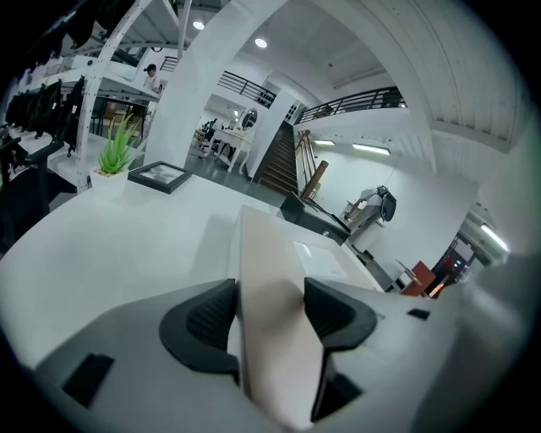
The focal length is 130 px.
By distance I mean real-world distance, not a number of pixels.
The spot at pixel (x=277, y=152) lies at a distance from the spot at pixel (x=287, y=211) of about 4.1 metres.
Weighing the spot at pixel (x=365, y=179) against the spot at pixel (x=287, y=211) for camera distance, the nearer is the spot at pixel (x=287, y=211).
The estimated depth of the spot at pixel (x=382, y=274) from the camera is 2.0 metres.
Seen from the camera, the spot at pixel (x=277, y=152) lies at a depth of 3.9 metres.
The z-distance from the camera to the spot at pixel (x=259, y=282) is 0.1 metres.
